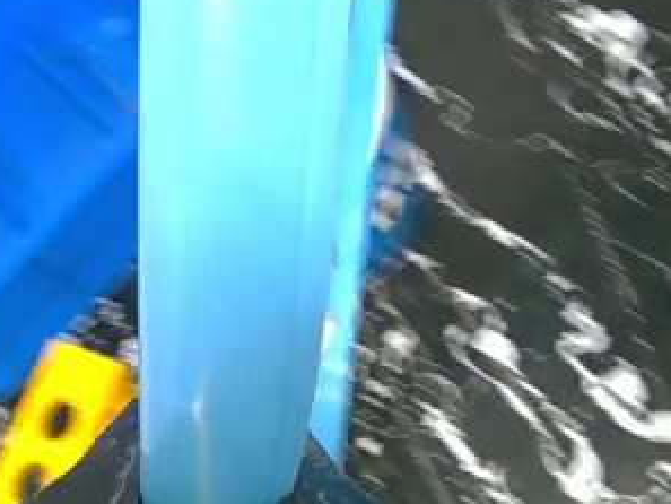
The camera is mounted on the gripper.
Measured from the camera, the farther of pixel (208, 68) and pixel (520, 283) is pixel (520, 283).
The distance from the camera to pixel (590, 129) is 0.485 m.
From the viewpoint of this photo, pixel (367, 444) is 0.447 m away.
Pixel (534, 480) sits deeper in the scene than pixel (229, 482), by 0.335 m.
